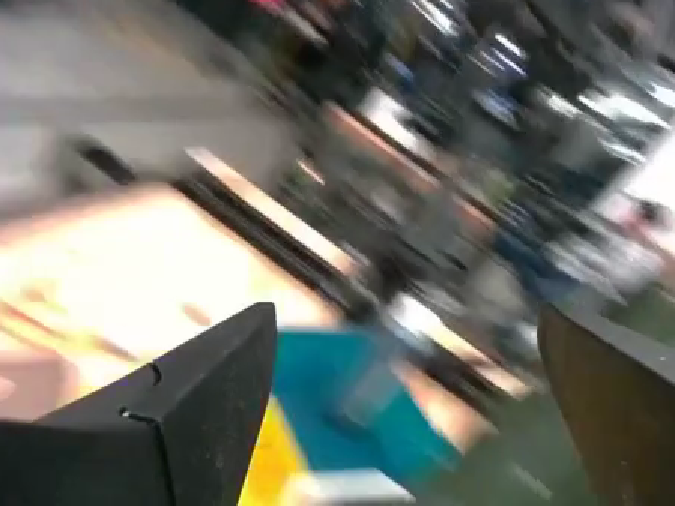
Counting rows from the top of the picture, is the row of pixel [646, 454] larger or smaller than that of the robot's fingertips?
larger
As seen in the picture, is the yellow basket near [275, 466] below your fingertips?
yes
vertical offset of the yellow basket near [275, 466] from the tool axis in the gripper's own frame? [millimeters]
down: 259 millimeters
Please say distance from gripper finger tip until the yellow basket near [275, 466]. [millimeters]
351 millimeters
